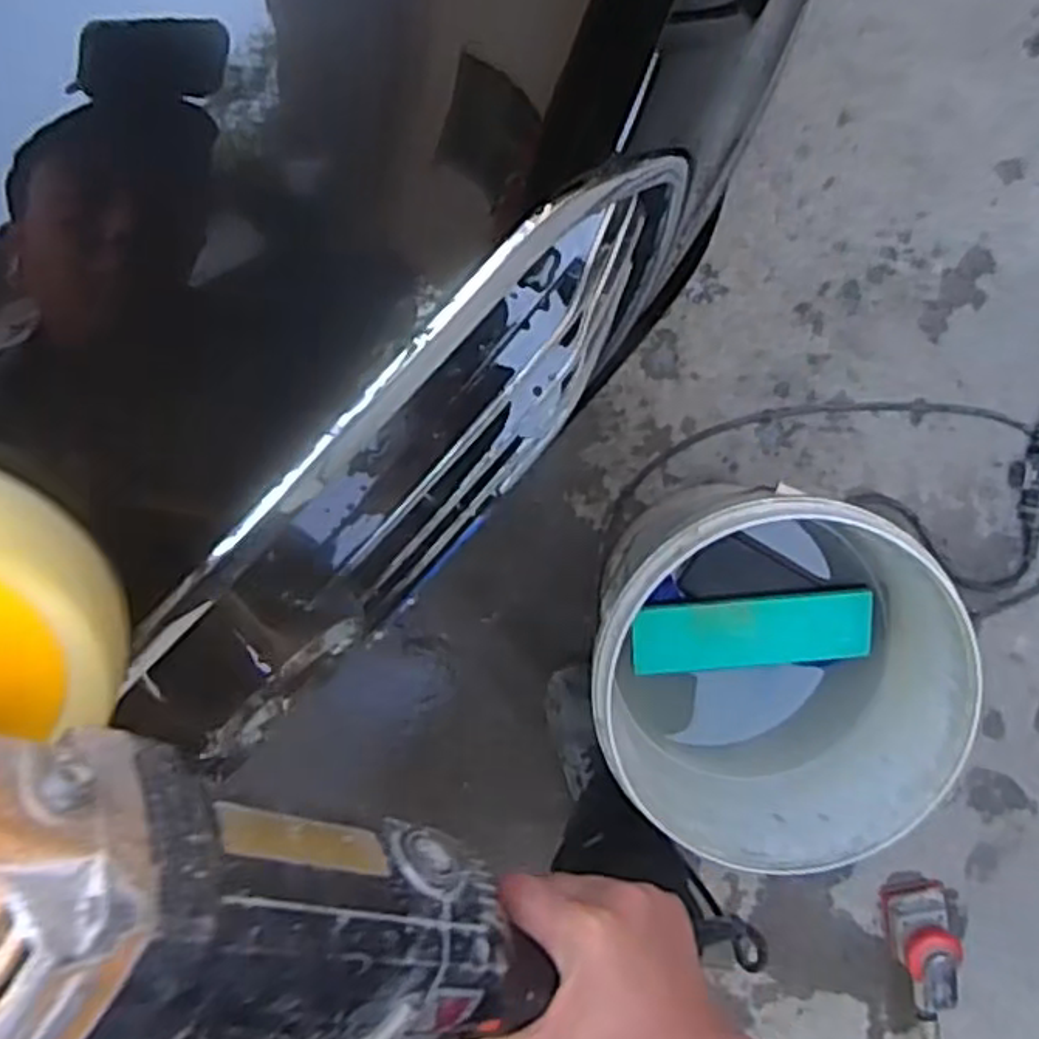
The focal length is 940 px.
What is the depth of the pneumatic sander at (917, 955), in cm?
122.4
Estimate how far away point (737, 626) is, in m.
0.903
